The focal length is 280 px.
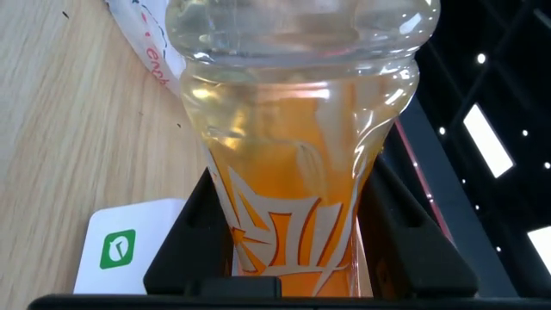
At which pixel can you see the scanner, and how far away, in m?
[125,253], 0.147 m

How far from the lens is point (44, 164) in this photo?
0.493 ft

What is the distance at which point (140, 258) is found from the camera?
5.68 inches

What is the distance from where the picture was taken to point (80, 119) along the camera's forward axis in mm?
182

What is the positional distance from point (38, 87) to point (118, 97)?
0.067 meters

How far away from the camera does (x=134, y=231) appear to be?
0.503 ft

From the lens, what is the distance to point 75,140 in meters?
0.174

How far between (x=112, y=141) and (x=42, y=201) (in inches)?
2.76

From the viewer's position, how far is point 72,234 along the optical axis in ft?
0.510

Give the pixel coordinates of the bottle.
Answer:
(296, 155)

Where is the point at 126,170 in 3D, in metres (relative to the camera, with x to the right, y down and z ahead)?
(-0.110, 0.012, 0.213)

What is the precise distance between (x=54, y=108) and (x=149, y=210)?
0.083 metres

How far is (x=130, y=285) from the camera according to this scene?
137mm

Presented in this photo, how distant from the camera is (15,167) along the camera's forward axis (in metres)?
0.136

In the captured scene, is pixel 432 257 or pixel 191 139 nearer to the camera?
pixel 432 257

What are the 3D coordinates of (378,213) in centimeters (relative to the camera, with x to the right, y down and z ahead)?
(3.3, 1.9, 8.8)

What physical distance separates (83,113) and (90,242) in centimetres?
8.5

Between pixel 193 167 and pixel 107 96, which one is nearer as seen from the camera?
pixel 107 96

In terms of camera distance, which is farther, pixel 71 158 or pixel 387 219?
pixel 71 158
